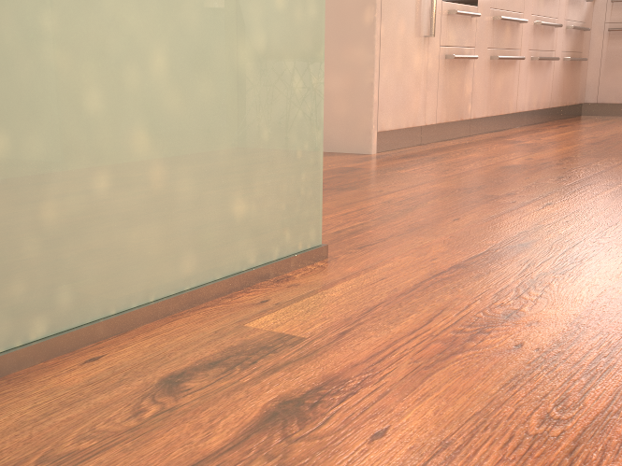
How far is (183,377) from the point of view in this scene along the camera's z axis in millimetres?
960

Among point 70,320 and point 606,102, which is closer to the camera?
point 70,320

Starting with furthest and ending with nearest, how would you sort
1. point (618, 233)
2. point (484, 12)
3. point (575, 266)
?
point (484, 12) > point (618, 233) > point (575, 266)

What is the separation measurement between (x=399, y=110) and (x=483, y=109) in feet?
3.51

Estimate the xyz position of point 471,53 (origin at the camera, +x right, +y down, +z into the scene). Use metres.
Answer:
(0.83, -0.93, 4.49)

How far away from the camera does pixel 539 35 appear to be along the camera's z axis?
5.42 meters

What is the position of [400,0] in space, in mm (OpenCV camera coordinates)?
(381, -998, 3703)

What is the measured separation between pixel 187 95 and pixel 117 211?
22cm

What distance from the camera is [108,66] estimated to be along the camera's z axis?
3.51ft

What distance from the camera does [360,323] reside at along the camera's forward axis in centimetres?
119

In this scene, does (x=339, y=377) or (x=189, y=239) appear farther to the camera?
(x=189, y=239)

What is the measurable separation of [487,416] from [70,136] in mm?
598

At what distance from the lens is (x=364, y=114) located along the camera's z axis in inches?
143

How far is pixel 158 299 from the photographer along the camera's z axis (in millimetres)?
1202

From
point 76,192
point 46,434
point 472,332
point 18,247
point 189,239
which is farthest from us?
point 189,239

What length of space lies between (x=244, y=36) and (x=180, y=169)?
252 millimetres

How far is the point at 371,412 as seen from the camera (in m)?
0.87

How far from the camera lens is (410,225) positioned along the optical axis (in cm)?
196

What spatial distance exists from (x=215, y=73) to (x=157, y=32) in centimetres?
14

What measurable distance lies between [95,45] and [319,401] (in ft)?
1.74

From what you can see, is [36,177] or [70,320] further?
[70,320]

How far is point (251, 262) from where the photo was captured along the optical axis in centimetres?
140

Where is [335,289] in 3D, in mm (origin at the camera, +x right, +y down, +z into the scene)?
(40, 94, 1377)
